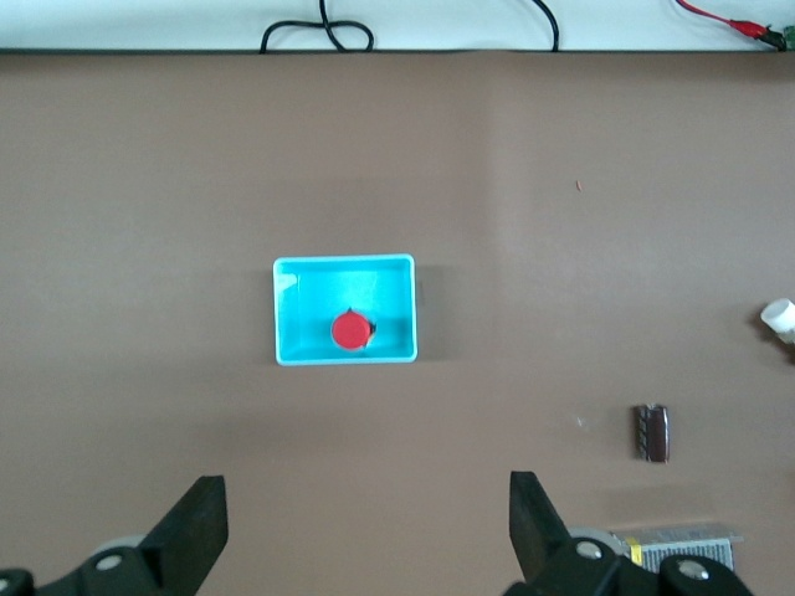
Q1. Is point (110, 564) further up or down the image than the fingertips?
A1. down

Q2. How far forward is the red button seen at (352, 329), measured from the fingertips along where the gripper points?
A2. 32.0 cm

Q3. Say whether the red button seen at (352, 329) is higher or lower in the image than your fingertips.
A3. higher

